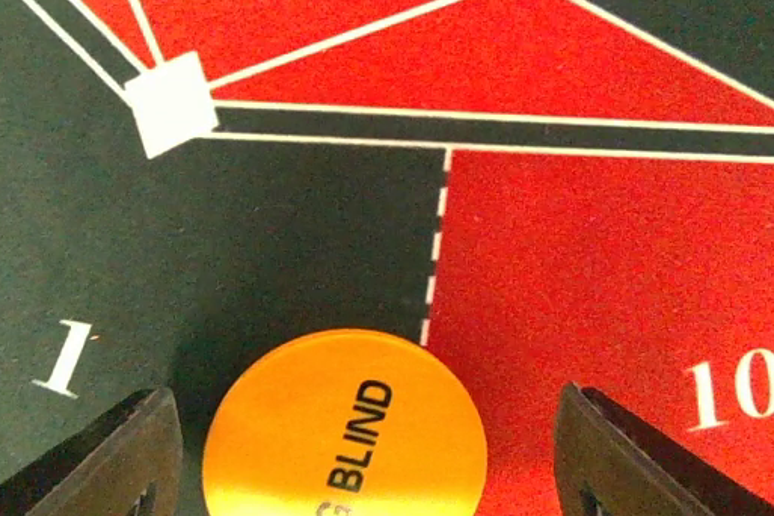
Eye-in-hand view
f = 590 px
> Distance between end-effector fingertips and the orange disc? (Unit: mm) Roughly is fine. Tell me briefly.
Close to 10 mm.
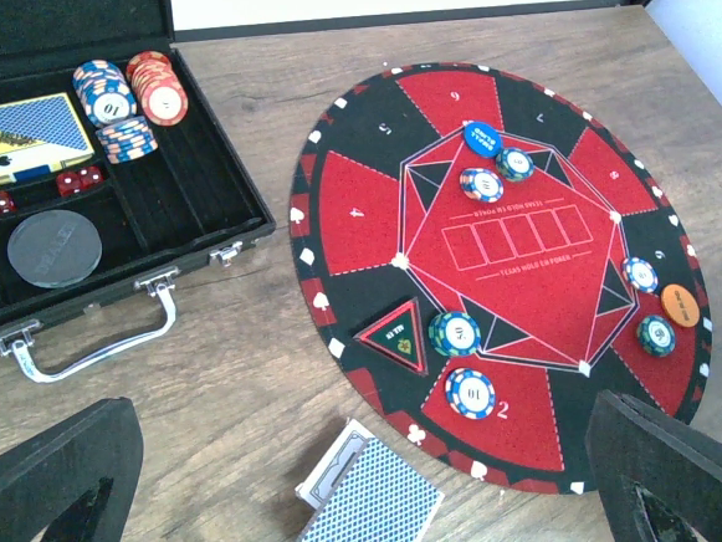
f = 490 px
> Distance between end-effector fingertips and the blue-backed card deck at (18, 141)? (Unit: mm) Roughly is fine. Tell me briefly.
Close to 405 mm.
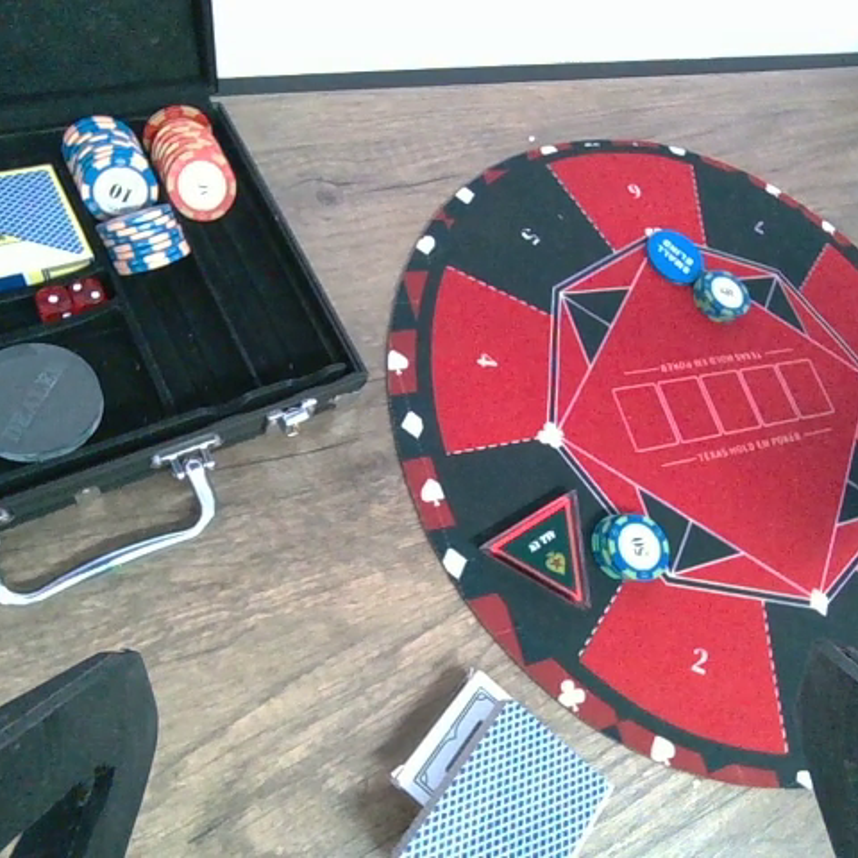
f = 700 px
> Distance between end-effector fingertips and the blue-backed card deck at (519, 796)? (Unit: mm) Roughly is fine. Tell me briefly.
Close to 252 mm.
